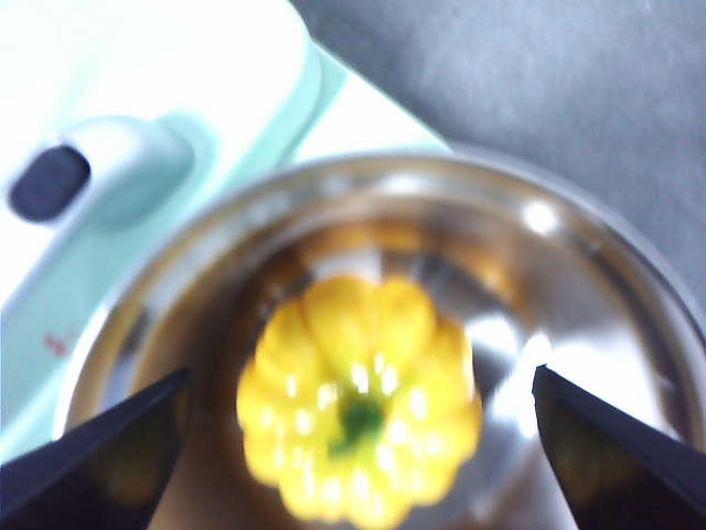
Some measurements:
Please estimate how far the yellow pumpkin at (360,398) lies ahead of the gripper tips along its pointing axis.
~1.5 cm
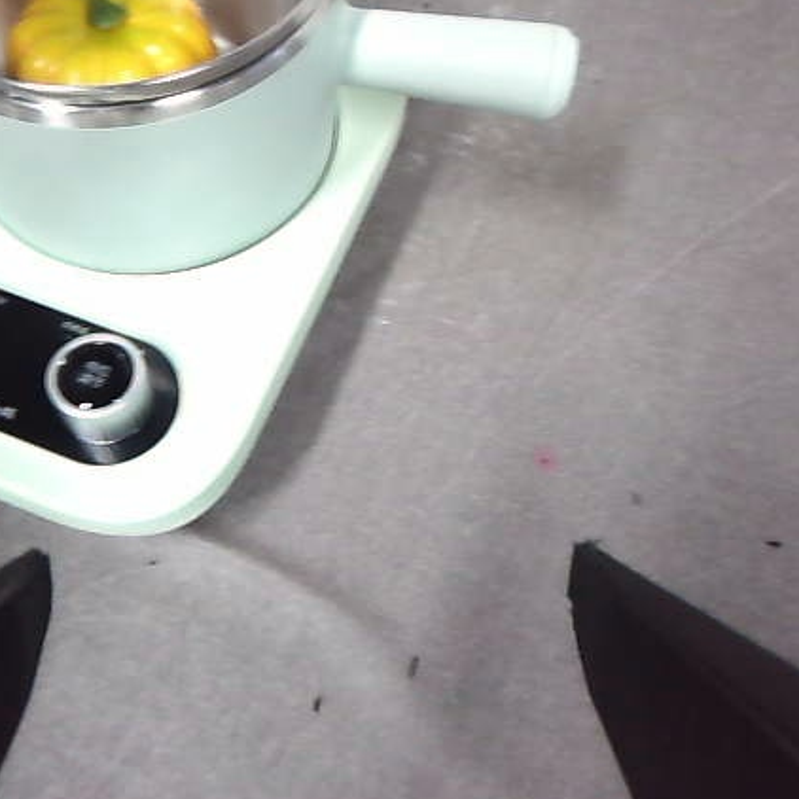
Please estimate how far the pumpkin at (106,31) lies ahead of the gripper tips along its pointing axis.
~23.8 cm
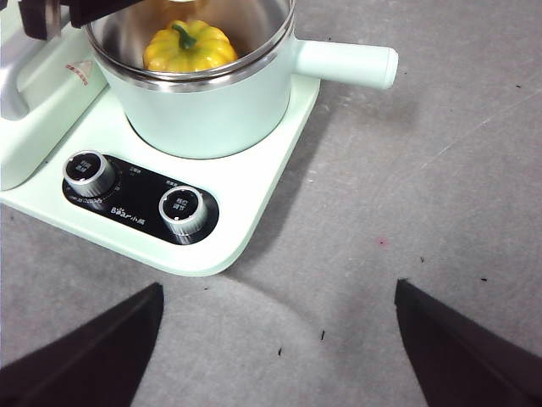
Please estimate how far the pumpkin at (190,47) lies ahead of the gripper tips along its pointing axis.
~23.9 cm
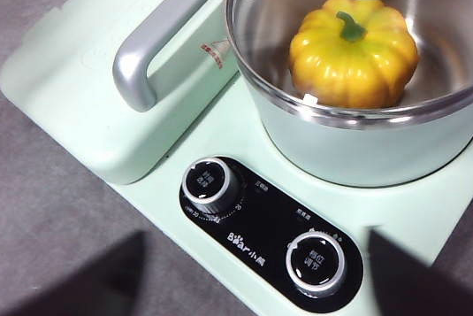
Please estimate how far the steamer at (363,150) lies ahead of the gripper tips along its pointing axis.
~8.9 cm
